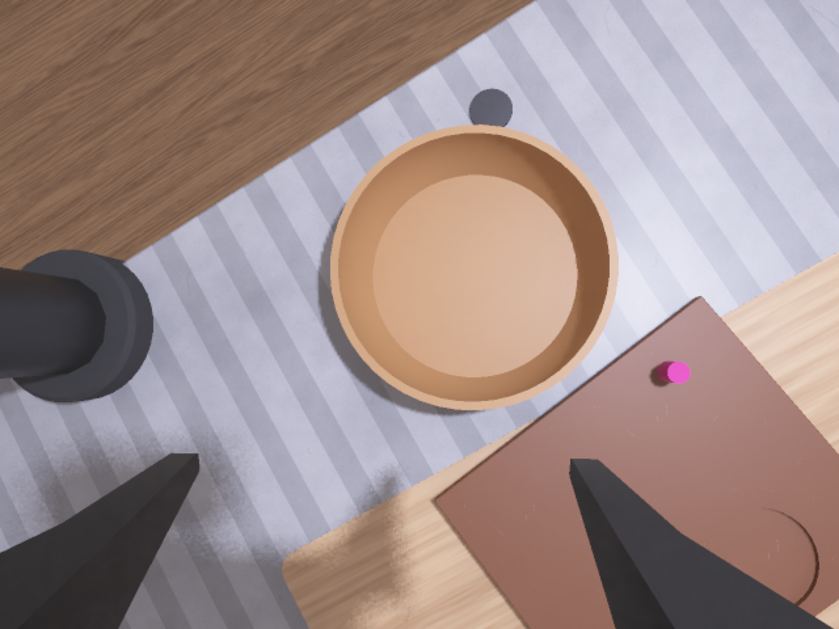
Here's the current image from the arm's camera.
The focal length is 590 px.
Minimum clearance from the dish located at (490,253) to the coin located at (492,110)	2 cm
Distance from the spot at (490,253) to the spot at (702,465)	16 cm
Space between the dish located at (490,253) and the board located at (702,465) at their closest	2 cm
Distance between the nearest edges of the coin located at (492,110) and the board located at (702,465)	14 cm
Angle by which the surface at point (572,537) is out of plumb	90 deg
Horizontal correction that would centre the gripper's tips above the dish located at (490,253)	7 cm
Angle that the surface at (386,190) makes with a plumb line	16 deg
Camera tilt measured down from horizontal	82 deg
